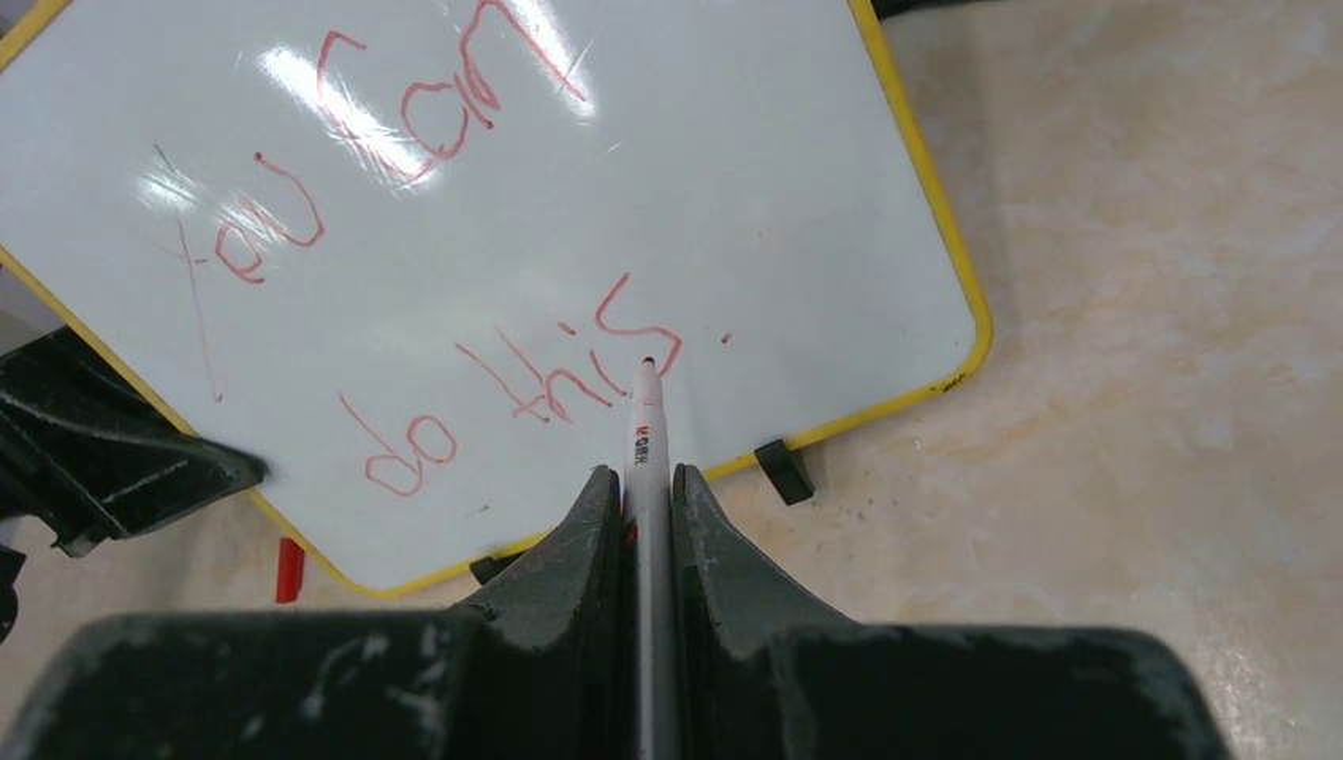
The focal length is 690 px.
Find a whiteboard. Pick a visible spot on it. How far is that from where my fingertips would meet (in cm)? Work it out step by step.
Where the fingertips would meet: pixel (653, 478), depth ≈ 14.9 cm
Whiteboard: pixel (376, 214), depth ≈ 25.9 cm
Forward = object depth - fingertip depth = 25.9 - 14.9 = 11.0 cm
Right of the fingertips ≈ -10.9 cm
Down from the fingertips ≈ -8.5 cm
Total distance = √(forward² + right² + down²) = √(11.0² + (-10.9)² + (-8.5)²) = 17.7 cm
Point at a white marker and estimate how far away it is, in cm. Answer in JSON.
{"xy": [645, 455], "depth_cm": 14.5}
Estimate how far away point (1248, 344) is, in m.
0.26
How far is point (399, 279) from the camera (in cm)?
27.2
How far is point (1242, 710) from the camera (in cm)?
22.6
